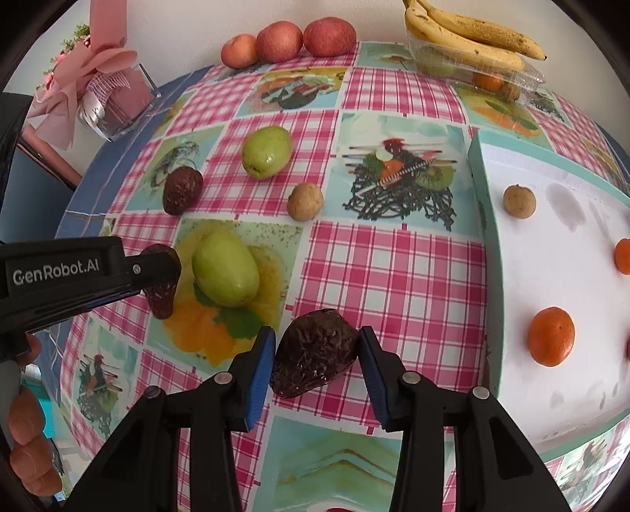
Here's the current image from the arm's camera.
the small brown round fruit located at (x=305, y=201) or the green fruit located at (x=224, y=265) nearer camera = The green fruit
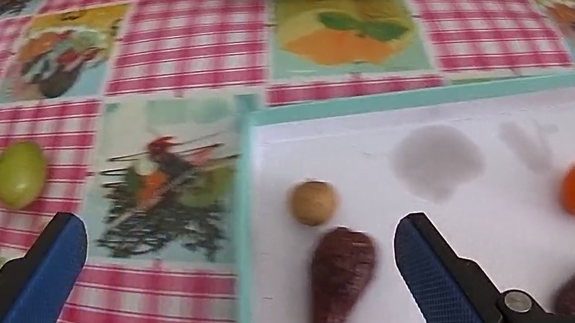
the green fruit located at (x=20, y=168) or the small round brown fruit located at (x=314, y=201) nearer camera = The small round brown fruit
